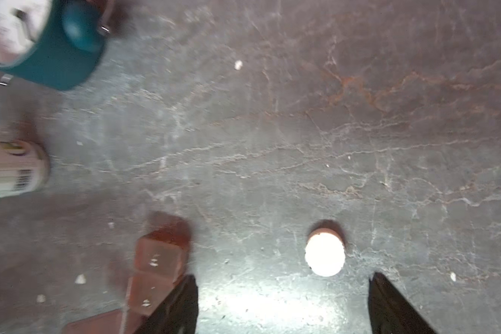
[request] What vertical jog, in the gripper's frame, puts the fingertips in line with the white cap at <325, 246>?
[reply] down: 65 mm
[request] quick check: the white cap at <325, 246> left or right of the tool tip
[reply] right
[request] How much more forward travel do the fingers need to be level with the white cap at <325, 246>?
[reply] 81 mm
